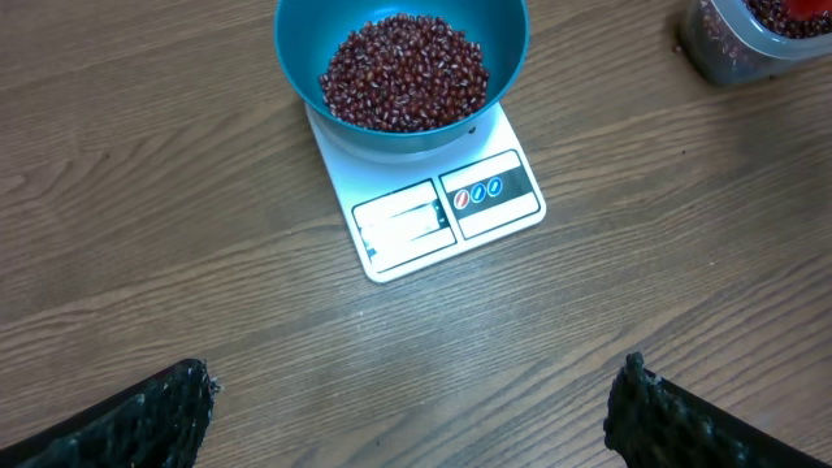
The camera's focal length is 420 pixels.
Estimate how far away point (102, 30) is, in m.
0.390
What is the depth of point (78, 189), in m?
0.348
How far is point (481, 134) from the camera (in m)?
0.343
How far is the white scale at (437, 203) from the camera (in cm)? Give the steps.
Real size ≈ 15.0 cm
Opposite edges: (338, 197), (512, 132)
Size in pixels = √((512 - 338)² + (197 - 132)²) = 186 px
Depth = focal length · real size / size in pixels = 420 · 15.0 / 186 = 33.9 cm
